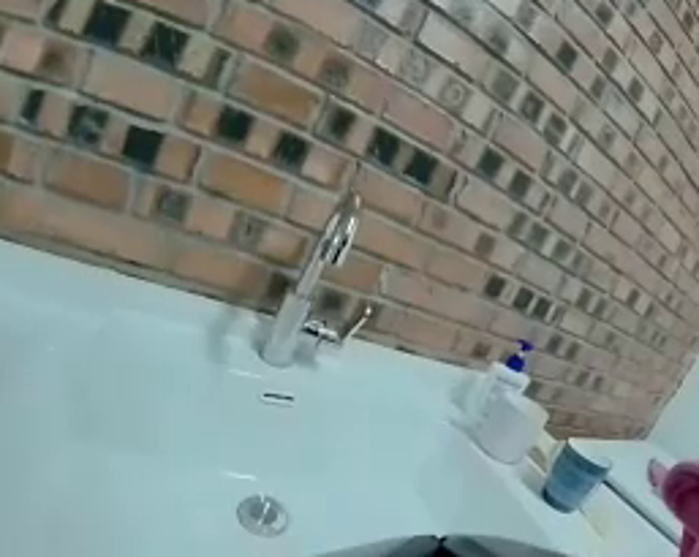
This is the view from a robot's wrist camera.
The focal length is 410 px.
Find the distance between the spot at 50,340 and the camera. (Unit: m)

Estimated at 0.432 m.

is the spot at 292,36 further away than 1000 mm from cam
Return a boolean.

False

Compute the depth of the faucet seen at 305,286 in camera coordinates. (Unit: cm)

Somewhere near 54.5 cm.

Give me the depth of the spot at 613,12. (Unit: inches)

Maybe 22.8 in.

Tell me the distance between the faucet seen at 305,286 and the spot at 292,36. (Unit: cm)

Approximately 32.4 cm.

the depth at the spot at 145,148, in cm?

The camera is 50.1 cm from the spot at 145,148.

